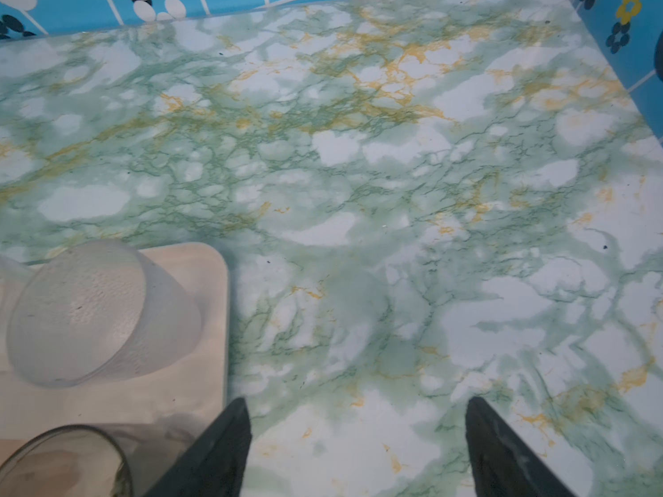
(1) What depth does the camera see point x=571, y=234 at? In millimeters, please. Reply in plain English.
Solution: Measured from the camera, point x=571, y=234 is 235 mm away.
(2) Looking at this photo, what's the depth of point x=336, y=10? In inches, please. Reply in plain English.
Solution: In this image, the depth of point x=336, y=10 is roughly 14.7 in.
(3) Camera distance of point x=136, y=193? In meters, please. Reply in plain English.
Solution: The camera is separated from point x=136, y=193 by 0.301 m.
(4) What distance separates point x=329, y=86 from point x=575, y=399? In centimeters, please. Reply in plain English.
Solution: Taking depth into account, point x=329, y=86 and point x=575, y=399 are 34.0 cm apart.
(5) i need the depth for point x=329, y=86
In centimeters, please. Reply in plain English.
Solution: Along the camera's viewing axis, point x=329, y=86 is 32.6 cm out.
